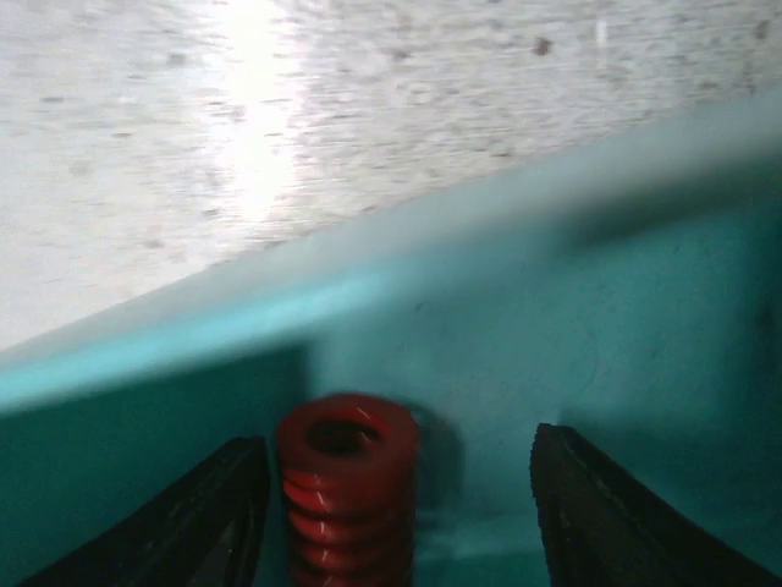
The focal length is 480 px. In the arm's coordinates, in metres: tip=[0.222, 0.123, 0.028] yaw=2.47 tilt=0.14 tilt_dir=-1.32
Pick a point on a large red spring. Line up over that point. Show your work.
Large red spring: at (348, 445)
Spot straight below the gripper: (391, 455)
Gap right in the image ≈ -0.010 m
Gap up in the image ≈ -0.003 m
Image right, in the arm's axes = (cos(yaw), sin(yaw)) = (cos(2.47), sin(2.47)) = (-0.783, 0.622)
Image up, in the arm's axes = (-sin(yaw), cos(yaw)) = (-0.622, -0.783)
Move = gap right · image right + gap up · image up = -0.010 · (-0.783, 0.622) + (-0.003) · (-0.622, -0.783) = (0.010, -0.004) m
New position = tip + move = (0.222, 0.123) + (0.010, -0.004) = (0.232, 0.119) m
Distance to move = √(0.010² + (-0.004)²) = 0.011 m
Lined up before moving (within 0.02 m)? 0.011 < 0.02, so yes
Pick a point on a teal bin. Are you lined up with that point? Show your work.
Teal bin: at (590, 290)
Spot straight below the gripper: (391, 455)
Gap right in the image ≈ 0.038 m
Gap up in the image ≈ 0.031 m
Image right, in the arm's axes = (cos(yaw), sin(yaw)) = (cos(2.47), sin(2.47)) = (-0.783, 0.622)
Image up, in the arm's axes = (-sin(yaw), cos(yaw)) = (-0.622, -0.783)
Move = gap right · image right + gap up · image up = 0.038 · (-0.783, 0.622) + 0.031 · (-0.622, -0.783) = (-0.049, -0.001) m
New position = tip + move = (0.222, 0.123) + (-0.049, -0.001) = (0.173, 0.122) m
Distance to move = √((-0.049)² + (-0.001)²) = 0.049 m
Lined up (within 0.02 m)? 0.049 ≥ 0.02, so no
